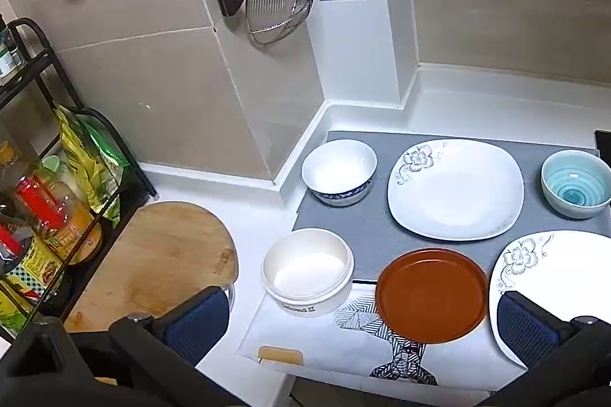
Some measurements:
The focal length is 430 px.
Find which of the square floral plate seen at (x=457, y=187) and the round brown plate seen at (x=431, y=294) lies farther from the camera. Looks like the square floral plate.
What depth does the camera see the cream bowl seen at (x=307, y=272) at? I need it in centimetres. 57.7 centimetres from the camera.
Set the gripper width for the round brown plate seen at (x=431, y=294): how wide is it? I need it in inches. Roughly 5.6 inches.
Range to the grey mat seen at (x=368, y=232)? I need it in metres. It's about 0.620 metres away.
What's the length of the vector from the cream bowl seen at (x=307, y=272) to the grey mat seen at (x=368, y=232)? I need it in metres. Roughly 0.106 metres in a straight line.
